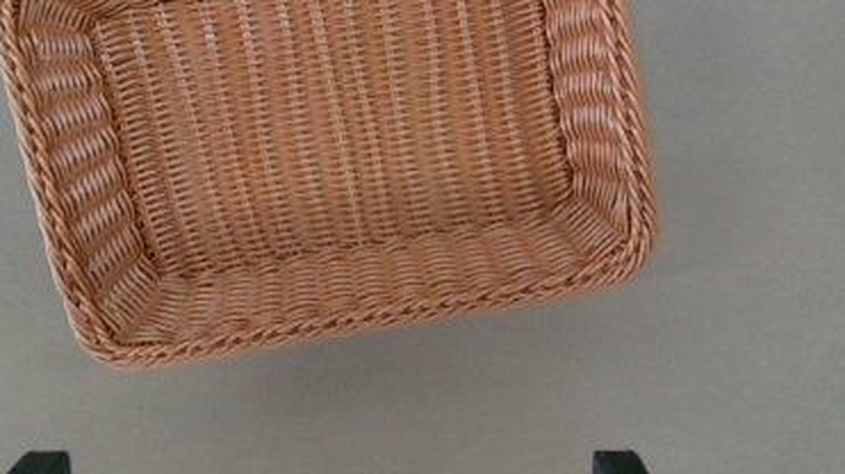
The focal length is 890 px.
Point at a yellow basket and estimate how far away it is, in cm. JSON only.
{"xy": [333, 115], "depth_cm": 54.2}
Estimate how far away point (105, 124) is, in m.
0.534
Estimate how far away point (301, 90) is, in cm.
53.9
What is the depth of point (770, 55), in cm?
54.2
